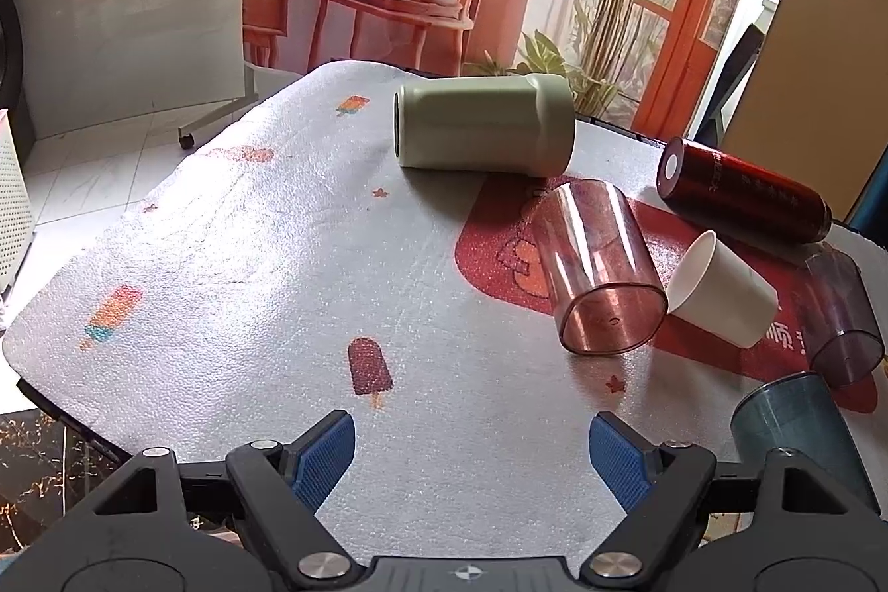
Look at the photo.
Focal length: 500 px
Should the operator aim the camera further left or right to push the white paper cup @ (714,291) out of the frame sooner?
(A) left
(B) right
(A) left
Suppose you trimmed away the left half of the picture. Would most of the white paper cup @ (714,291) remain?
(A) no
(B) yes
(B) yes
